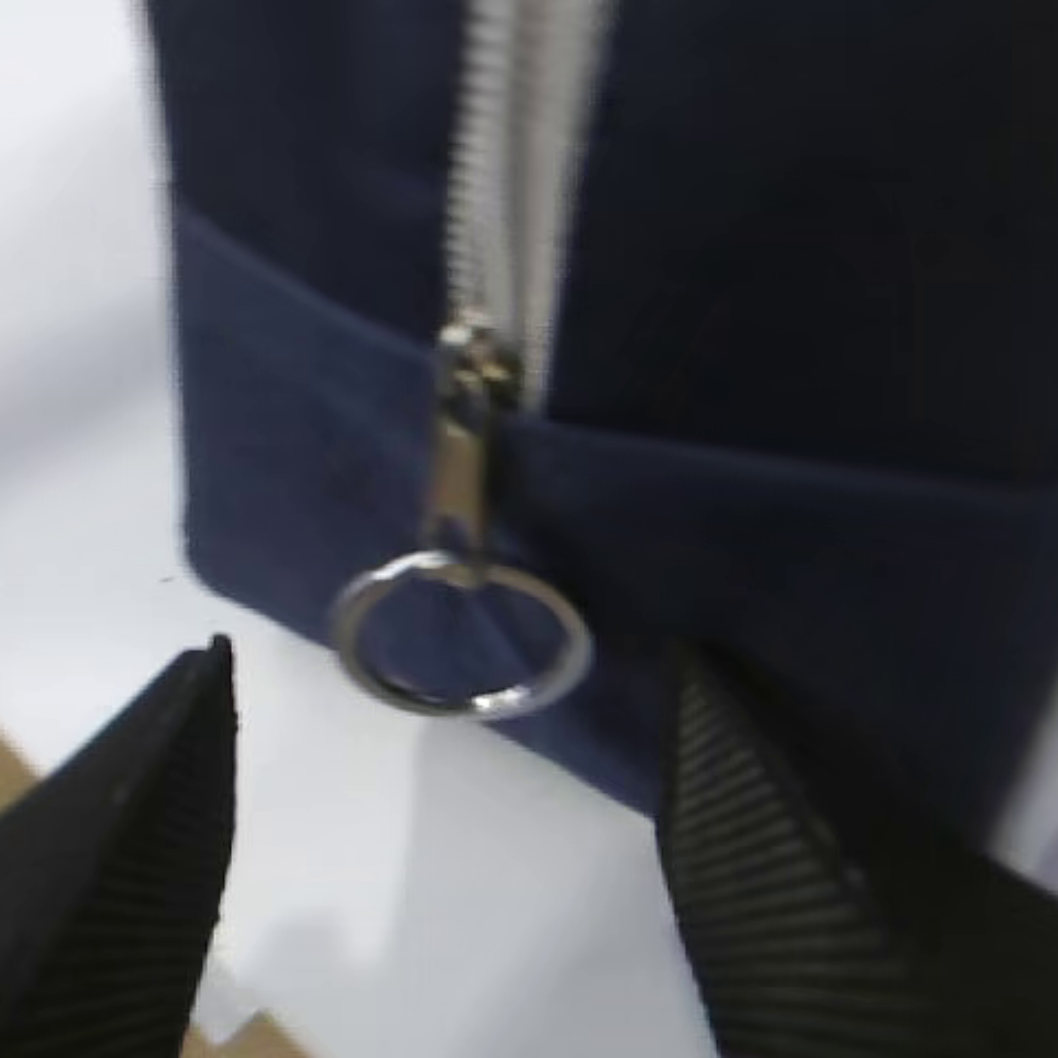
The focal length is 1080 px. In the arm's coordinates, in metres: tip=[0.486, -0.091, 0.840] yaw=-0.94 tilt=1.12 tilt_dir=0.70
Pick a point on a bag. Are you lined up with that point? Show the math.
Bag: pixel (840, 241)
Spot straight below the gripper: (503, 942)
Gap right in the image ≈ 0.041 m
Gap up in the image ≈ 0.017 m
Image right, in the arm's axes = (cos(yaw), sin(yaw)) = (cos(-0.94), sin(-0.94)) = (0.590, -0.808)
Image up, in the arm's axes = (-sin(yaw), cos(yaw)) = (0.808, 0.590)
Move = gap right × image right + gap up × image up = 0.041 × (0.590, -0.808) + 0.017 × (0.808, 0.590) = (0.038, -0.023) m
New position = tip + move = (0.486, -0.091) + (0.038, -0.023) = (0.524, -0.114) m
Distance to move = √(0.038² + (-0.023)²) = 0.044 m
Lined up (within 0.02 m)? 0.044 ≥ 0.02, so no
